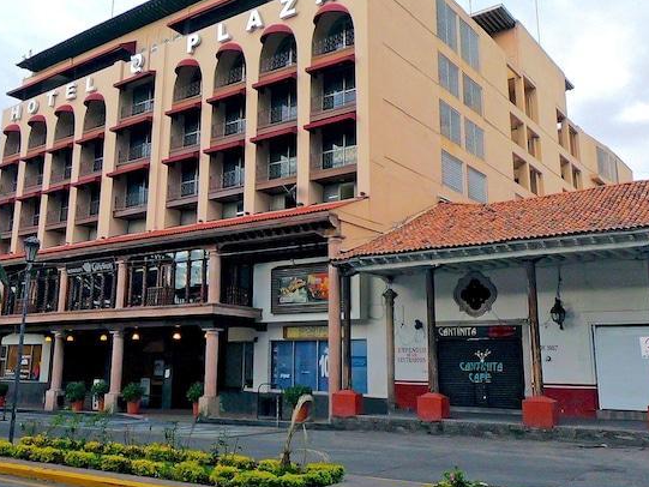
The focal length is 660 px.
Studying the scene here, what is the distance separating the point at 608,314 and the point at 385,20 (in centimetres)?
1590

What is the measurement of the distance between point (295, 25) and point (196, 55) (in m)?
6.57

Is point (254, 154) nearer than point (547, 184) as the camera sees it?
Yes

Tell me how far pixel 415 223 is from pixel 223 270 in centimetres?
840

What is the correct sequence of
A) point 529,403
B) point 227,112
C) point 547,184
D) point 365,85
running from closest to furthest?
point 529,403 < point 365,85 < point 227,112 < point 547,184

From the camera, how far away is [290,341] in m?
26.9

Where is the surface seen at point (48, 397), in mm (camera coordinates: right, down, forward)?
(-13170, 7355, 30308)

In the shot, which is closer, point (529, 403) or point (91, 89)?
point (529, 403)

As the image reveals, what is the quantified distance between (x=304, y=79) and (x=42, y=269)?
16.7 meters

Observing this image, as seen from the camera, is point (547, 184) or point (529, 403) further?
point (547, 184)

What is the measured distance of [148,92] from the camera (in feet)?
126

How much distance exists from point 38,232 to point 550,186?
33.8 m

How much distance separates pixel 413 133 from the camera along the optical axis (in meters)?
30.4

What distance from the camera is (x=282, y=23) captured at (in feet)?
101

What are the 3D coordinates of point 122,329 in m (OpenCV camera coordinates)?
(-8.94, 3.79, 28.44)

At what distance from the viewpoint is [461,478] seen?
8.92m

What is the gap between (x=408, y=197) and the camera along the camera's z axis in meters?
29.5

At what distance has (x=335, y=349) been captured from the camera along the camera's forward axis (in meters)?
23.5

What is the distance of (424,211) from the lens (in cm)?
2930

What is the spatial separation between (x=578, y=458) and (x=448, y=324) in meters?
9.71

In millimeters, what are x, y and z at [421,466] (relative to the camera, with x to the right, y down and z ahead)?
(1871, 4343, 13090)

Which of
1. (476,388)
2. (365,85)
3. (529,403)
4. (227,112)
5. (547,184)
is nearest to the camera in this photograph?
(529,403)

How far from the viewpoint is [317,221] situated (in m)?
23.9
